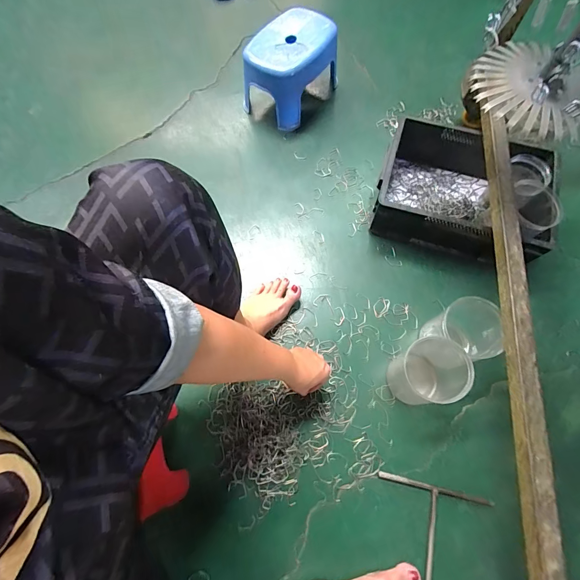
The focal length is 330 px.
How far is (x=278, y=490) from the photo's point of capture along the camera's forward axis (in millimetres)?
565

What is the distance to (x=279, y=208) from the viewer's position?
2.533 ft

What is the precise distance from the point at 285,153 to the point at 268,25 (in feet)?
0.99

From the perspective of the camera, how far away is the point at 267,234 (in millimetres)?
752

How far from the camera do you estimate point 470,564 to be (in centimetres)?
52.5

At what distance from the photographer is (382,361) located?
64.3 cm

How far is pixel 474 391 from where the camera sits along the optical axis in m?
0.62

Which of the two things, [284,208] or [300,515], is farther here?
[284,208]

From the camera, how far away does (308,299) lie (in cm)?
68.6

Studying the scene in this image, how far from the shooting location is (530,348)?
49.7 cm

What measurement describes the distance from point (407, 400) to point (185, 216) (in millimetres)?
518

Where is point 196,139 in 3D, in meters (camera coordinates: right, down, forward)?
(-0.246, -0.397, 0.861)

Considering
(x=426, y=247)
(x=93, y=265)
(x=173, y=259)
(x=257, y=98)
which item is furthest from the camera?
(x=257, y=98)

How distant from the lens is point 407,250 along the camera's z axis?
2.385 feet

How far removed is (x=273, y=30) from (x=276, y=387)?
83.1 centimetres

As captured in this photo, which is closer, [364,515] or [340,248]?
[364,515]

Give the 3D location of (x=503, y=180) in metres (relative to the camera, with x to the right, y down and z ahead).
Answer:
(0.398, -0.204, 0.608)

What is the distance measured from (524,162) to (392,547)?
0.78 metres

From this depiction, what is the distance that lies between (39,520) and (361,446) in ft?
1.70

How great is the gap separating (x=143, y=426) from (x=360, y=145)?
806 mm

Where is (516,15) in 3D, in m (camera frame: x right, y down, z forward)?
(0.441, -0.534, 0.635)

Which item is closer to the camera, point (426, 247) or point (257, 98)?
point (426, 247)

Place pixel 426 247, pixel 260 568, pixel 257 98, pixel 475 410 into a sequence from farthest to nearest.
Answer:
pixel 257 98, pixel 426 247, pixel 475 410, pixel 260 568
